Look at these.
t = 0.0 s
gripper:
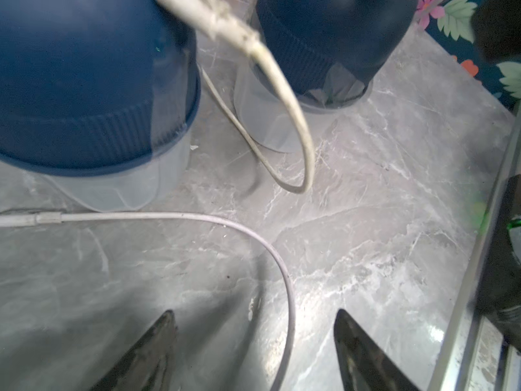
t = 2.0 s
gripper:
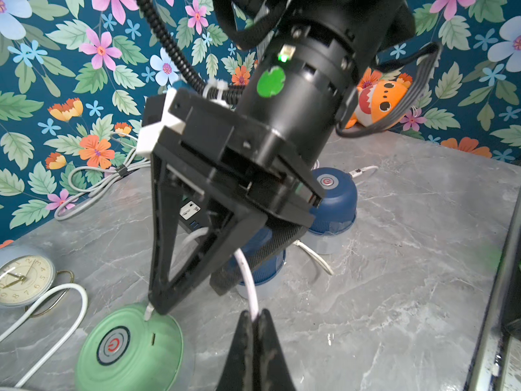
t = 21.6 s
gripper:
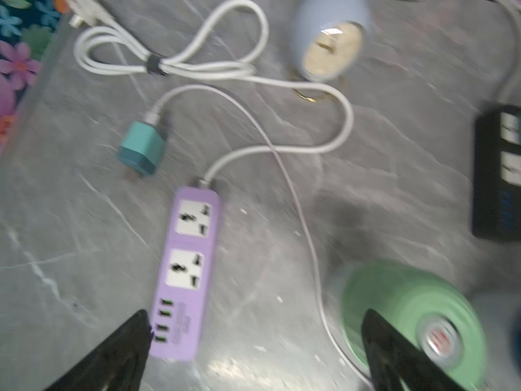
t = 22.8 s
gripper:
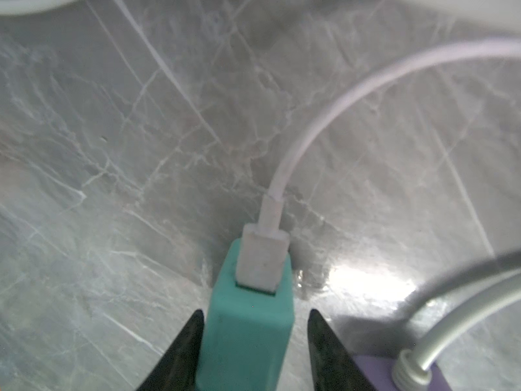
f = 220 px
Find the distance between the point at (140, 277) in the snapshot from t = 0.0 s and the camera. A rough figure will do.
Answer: 12cm from the camera.
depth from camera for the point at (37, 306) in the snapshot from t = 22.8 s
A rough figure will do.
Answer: I'd say 13cm.
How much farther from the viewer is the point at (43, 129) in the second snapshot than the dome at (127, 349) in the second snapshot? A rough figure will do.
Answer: Something like 27cm.
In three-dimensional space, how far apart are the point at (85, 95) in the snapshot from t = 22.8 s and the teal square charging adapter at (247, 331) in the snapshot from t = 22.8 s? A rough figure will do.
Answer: About 11cm.
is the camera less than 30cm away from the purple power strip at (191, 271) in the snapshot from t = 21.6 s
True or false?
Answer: True
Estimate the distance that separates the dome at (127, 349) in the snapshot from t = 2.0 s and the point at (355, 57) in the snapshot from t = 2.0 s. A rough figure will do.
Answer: Approximately 27cm.
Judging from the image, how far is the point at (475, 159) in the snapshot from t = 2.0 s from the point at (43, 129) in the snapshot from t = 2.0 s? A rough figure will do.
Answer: Best guess: 91cm.
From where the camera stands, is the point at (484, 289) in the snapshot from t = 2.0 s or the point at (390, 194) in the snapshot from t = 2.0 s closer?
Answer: The point at (484, 289) in the snapshot from t = 2.0 s is in front.
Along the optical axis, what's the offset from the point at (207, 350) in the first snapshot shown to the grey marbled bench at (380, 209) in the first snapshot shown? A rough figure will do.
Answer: by 8cm
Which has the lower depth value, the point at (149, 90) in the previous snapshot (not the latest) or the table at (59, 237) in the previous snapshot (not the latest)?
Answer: The table at (59, 237) in the previous snapshot (not the latest), it seems.
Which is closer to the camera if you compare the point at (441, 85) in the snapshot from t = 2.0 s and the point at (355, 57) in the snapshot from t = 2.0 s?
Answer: Closer: the point at (355, 57) in the snapshot from t = 2.0 s
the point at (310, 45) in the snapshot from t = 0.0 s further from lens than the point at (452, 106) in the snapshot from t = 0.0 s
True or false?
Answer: False
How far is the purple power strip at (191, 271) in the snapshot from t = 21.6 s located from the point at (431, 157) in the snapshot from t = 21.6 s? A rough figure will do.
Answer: About 33cm, straight-line.
